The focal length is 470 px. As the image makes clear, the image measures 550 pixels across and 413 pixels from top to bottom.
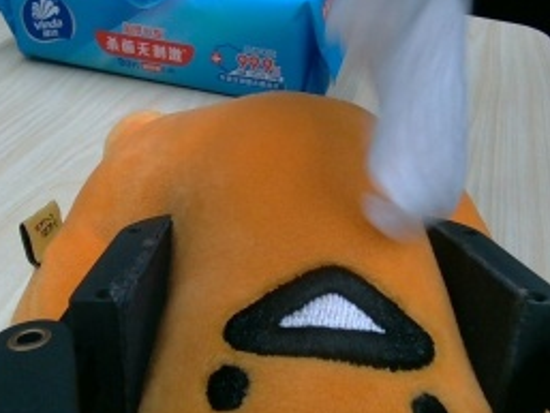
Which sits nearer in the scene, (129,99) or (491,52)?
(129,99)

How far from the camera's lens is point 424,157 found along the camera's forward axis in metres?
0.08

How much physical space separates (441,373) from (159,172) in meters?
0.08

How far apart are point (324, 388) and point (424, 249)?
0.113 feet

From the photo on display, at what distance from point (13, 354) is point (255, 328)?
0.115ft

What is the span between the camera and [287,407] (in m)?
0.07

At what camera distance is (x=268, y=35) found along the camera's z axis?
0.25 metres

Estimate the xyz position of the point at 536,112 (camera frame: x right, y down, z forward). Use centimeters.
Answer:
(16.8, -6.0, 30.7)

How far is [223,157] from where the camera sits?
10.2 centimetres

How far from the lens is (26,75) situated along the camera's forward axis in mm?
287

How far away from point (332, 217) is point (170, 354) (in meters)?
0.04

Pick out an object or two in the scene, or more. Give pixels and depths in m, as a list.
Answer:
- blue pack (167, 16): 0.258 m
- plush (272, 202): 0.089 m

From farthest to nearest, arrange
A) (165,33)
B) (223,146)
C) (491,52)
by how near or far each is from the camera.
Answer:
1. (491,52)
2. (165,33)
3. (223,146)

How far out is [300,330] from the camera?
0.241 feet

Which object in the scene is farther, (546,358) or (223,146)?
(223,146)

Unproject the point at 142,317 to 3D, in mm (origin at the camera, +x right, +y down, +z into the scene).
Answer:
(-22, 18, 75)

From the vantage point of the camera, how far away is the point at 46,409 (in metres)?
0.05

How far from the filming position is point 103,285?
0.233 ft
